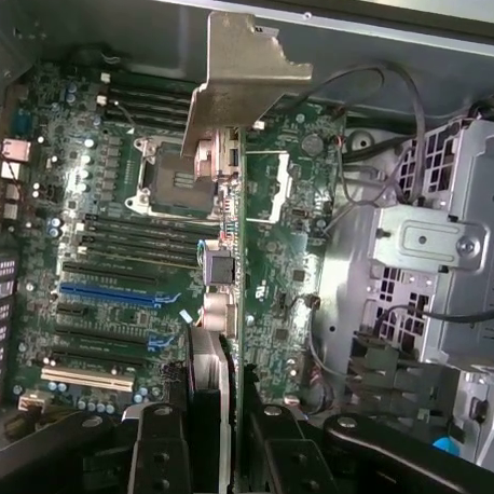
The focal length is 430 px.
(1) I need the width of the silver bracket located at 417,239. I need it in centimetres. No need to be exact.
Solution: 5
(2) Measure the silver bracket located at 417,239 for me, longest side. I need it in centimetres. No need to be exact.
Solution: 9
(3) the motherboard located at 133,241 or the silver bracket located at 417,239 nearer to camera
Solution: silver bracket
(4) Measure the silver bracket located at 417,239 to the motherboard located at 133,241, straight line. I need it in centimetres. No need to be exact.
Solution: 24
